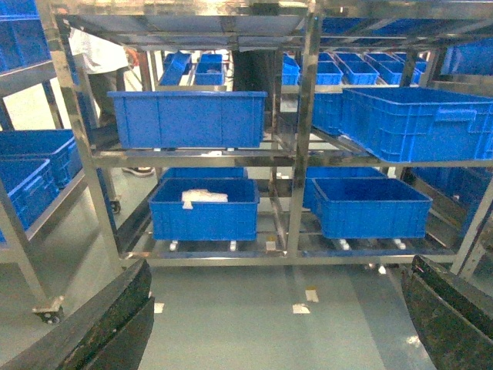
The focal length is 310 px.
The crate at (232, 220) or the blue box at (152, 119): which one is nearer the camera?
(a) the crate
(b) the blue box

b

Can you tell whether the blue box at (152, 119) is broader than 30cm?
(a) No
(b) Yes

a

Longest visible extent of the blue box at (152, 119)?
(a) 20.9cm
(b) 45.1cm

b

